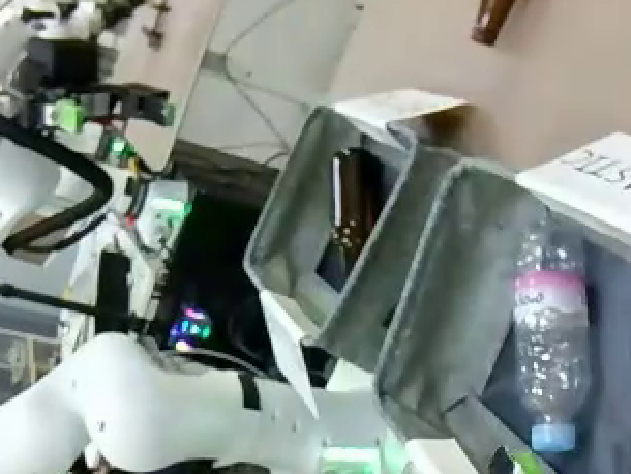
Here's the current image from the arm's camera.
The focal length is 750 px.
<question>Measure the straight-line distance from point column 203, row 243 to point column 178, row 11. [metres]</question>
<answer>I'd say 0.744 metres.</answer>
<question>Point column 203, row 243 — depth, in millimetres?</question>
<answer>It's about 1974 millimetres away.</answer>
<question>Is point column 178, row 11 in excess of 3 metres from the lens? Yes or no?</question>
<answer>no</answer>
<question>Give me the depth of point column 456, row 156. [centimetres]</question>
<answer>It's roughly 68.6 centimetres from the lens.</answer>
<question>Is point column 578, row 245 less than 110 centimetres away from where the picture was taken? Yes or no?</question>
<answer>yes</answer>
